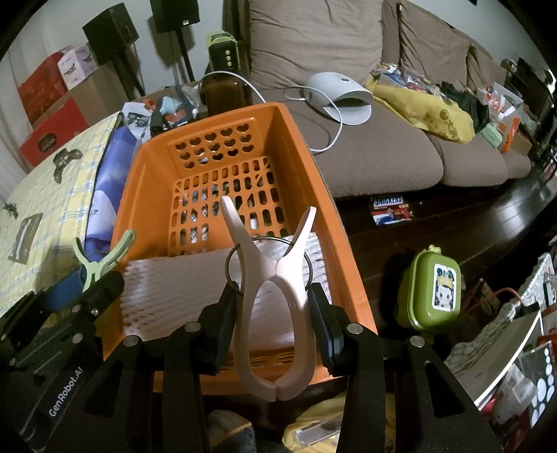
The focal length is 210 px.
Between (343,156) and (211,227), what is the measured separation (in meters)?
0.335

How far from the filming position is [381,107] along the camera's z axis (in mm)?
542

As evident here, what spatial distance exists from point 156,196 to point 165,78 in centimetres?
94.5

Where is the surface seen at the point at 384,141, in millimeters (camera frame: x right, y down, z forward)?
(288, -232, 469)

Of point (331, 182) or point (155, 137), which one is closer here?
point (155, 137)

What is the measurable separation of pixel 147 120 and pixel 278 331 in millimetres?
724

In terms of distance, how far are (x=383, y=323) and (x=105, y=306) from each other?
767 mm

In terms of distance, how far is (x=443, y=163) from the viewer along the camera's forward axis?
490 millimetres

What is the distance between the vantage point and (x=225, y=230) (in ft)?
0.873

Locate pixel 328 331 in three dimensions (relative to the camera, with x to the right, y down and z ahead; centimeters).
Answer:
(2.2, 4.0, 7.6)

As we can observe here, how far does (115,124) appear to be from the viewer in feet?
0.873

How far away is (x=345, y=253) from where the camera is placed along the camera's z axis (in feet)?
0.502

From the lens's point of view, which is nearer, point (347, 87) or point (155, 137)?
point (155, 137)

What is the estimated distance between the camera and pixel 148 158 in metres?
0.276

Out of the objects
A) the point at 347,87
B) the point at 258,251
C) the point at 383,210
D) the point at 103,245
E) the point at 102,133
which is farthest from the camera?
the point at 383,210

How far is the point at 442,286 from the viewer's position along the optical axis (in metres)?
0.464

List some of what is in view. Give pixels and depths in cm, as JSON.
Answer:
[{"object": "snack box", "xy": [392, 209], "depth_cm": 81.4}, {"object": "pale pink clothes peg", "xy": [275, 314], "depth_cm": 16.2}, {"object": "green lunch box", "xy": [433, 289], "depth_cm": 46.5}, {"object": "green peg", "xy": [104, 262], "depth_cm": 11.8}, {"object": "brown sofa", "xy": [366, 153], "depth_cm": 45.1}]

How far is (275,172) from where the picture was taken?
0.997 feet
